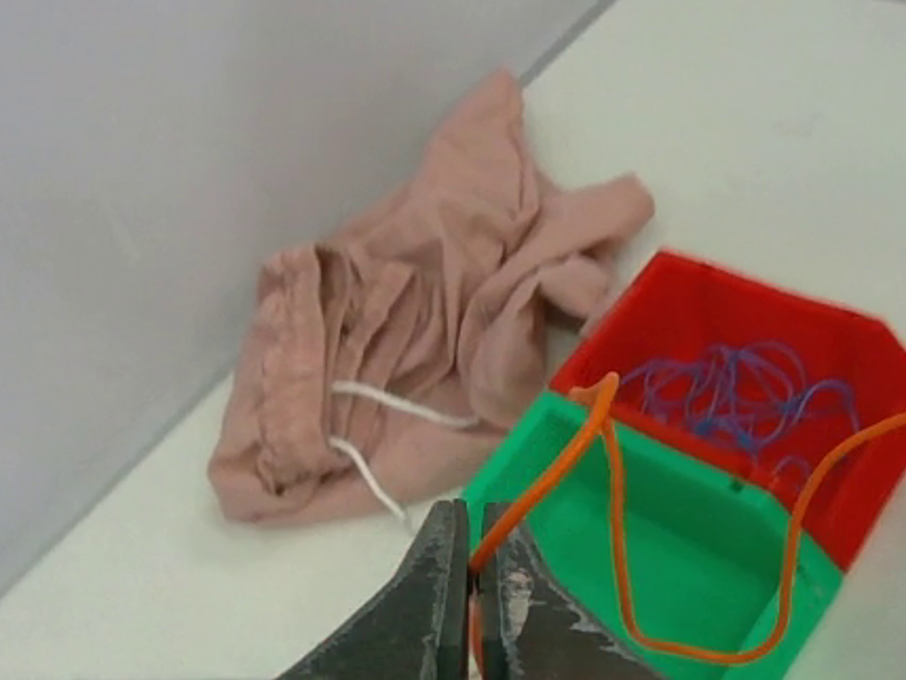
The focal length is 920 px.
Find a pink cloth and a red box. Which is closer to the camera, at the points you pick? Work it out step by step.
Pink cloth: pixel (404, 305), depth ≈ 62.5 cm
Red box: pixel (689, 307), depth ≈ 56.0 cm
Depths: 56.0 < 62.5
Answer: red box
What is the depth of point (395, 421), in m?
0.590
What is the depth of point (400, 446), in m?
0.583
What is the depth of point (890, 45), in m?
0.719
